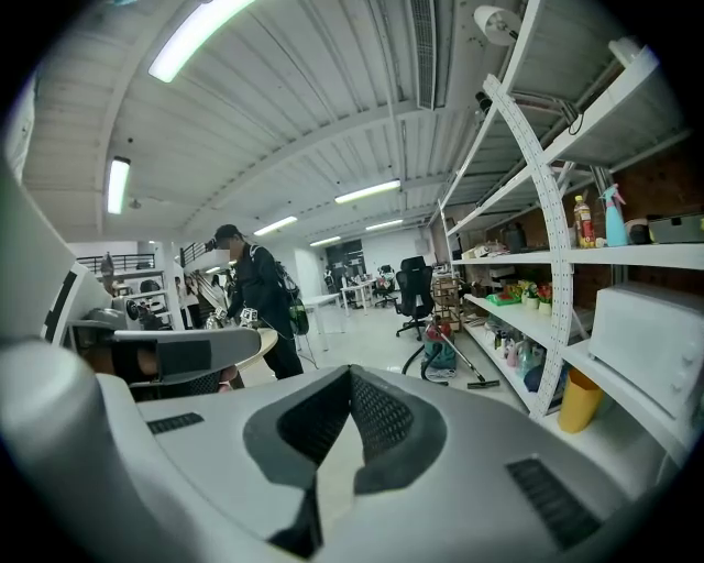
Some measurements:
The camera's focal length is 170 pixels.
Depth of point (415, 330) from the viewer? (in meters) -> 2.569 m
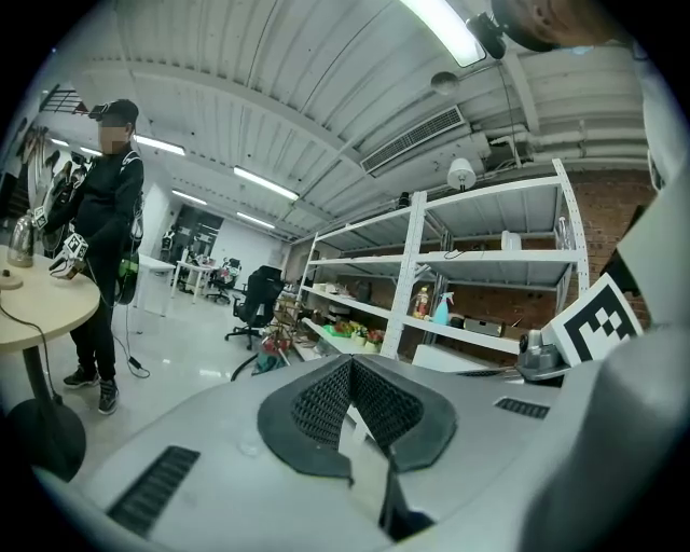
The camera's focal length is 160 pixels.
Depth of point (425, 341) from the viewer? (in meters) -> 1.373 m
